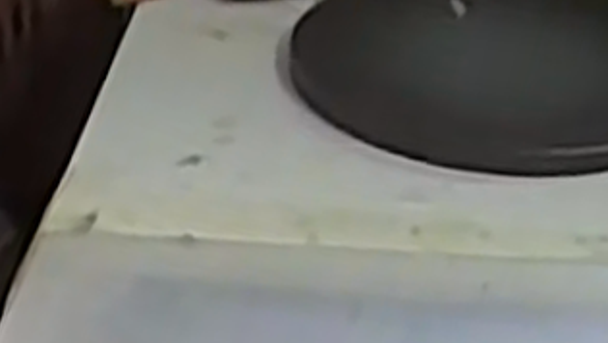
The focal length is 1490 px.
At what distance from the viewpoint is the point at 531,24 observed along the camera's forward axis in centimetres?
66.2

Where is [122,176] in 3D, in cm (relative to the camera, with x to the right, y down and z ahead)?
(-6.9, 0.2, 57.6)

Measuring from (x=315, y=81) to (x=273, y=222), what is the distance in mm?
102

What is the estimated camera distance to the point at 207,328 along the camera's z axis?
1.632 feet

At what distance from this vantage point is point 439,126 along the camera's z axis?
0.586 m

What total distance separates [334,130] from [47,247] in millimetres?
136

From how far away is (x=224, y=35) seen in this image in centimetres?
68.5

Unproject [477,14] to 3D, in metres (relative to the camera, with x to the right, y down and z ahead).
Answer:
(0.078, -0.070, 0.668)

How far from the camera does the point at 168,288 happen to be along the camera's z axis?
1.700 feet

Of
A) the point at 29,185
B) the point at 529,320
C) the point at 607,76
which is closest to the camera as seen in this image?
the point at 529,320

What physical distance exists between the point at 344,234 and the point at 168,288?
70 millimetres

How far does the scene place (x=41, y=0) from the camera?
0.906 m

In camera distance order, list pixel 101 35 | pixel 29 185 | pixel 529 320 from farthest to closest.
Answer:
1. pixel 29 185
2. pixel 101 35
3. pixel 529 320

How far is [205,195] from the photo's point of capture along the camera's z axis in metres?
0.567

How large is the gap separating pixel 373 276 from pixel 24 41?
0.459 metres

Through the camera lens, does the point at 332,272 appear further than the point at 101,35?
No

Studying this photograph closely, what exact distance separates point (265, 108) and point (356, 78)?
40mm

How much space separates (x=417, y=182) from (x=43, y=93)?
41.9 centimetres

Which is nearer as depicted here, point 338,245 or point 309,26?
point 338,245

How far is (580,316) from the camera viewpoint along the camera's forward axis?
51.2cm

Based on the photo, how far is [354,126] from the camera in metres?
0.614

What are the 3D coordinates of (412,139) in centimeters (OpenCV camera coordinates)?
(4.3, -1.3, 59.4)

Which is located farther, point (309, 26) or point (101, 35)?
point (101, 35)
